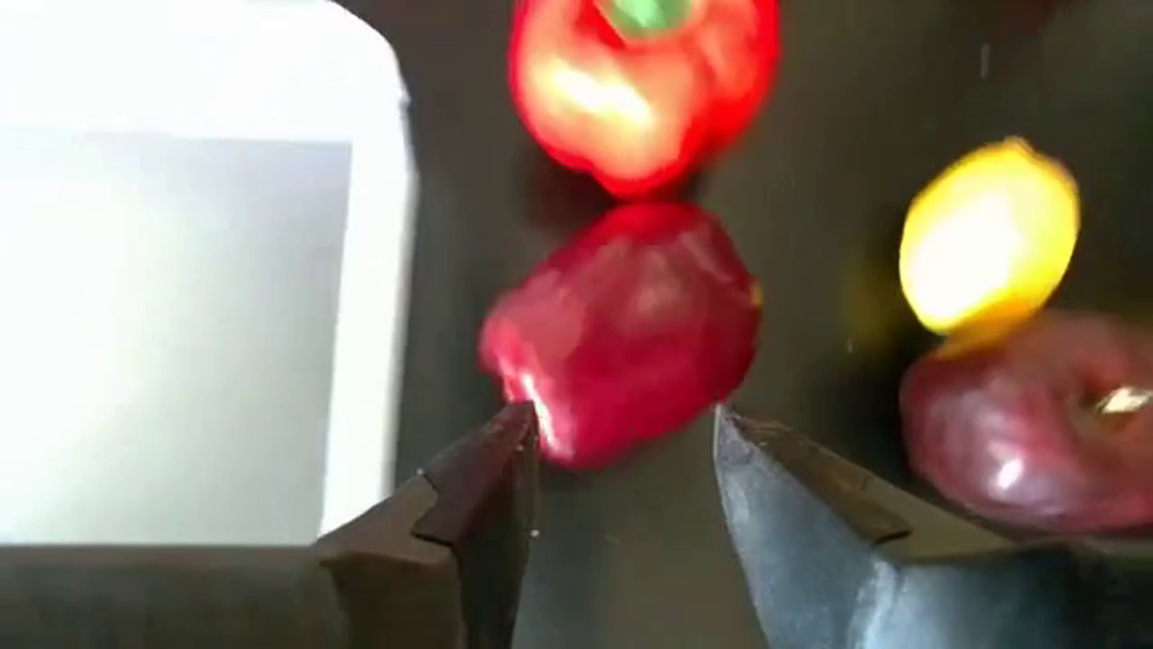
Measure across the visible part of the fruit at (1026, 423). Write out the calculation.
Actual size ≈ 5.9 cm
Edges: (1026, 321), (1026, 525)
Size in pixels = 525 - 321 = 204 px
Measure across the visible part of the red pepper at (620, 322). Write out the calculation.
Actual size ≈ 6.4 cm
Edges: (569, 244), (685, 420)
Size in pixels = √((685 - 569)² + (420 - 244)²) = 211 px
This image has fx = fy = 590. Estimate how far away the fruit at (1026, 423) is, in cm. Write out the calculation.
Depth = focal length · actual size / size in pixels = 590 · 5.9 / 204 = 17.1 cm
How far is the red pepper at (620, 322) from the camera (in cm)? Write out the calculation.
Depth = focal length · actual size / size in pixels = 590 · 6.4 / 211 = 17.9 cm
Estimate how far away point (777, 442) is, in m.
0.086
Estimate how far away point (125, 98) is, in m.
0.214
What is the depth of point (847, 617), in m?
0.063
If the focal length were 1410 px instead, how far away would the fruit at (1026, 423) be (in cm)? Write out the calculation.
Depth = focal length · actual size / size in pixels = 1410 · 5.9 / 204 = 40.8 cm
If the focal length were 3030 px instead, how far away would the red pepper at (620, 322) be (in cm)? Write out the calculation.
Depth = focal length · actual size / size in pixels = 3030 · 6.4 / 211 = 91.9 cm
